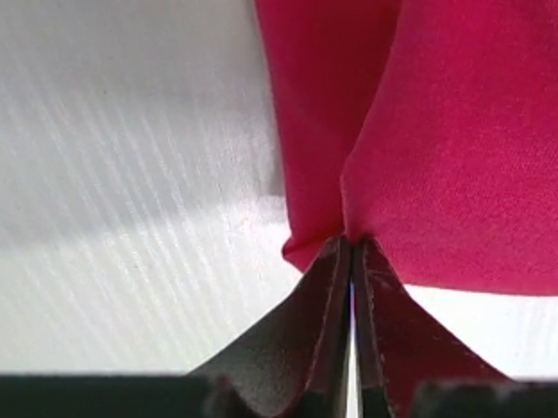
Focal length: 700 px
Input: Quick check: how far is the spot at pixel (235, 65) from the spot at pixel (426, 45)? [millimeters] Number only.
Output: 52
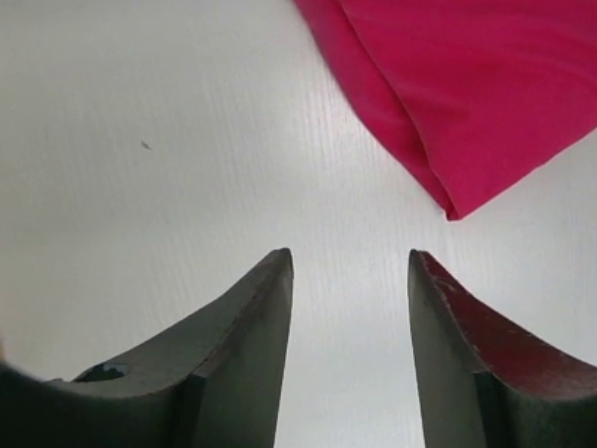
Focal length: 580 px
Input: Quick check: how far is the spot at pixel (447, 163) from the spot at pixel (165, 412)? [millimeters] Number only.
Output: 322
